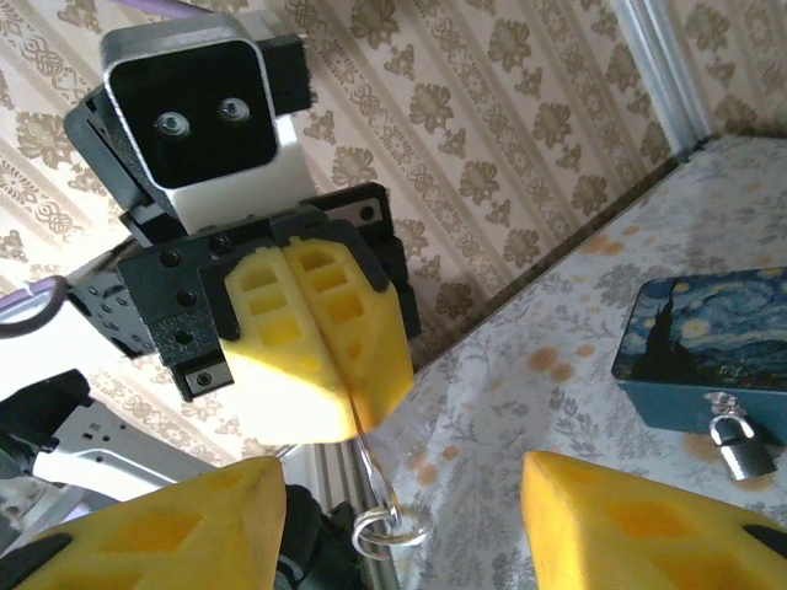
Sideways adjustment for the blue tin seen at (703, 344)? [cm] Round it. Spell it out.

twenty-five centimetres to the right

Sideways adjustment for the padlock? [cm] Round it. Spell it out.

twenty-seven centimetres to the right

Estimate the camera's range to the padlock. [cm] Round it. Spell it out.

thirty-six centimetres

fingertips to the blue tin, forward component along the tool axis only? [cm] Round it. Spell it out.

twenty-seven centimetres

